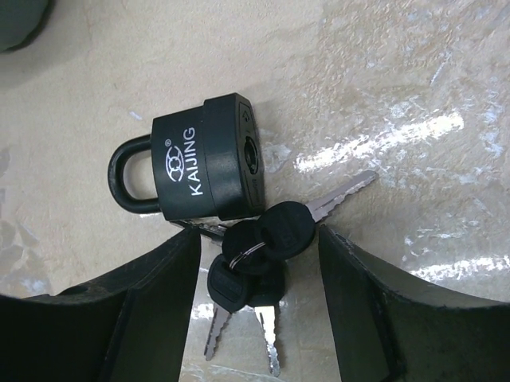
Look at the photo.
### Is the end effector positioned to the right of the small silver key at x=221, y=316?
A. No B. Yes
B

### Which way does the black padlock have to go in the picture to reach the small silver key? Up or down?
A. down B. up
A

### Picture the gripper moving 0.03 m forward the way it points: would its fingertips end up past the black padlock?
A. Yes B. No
A

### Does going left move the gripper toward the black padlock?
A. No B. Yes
B

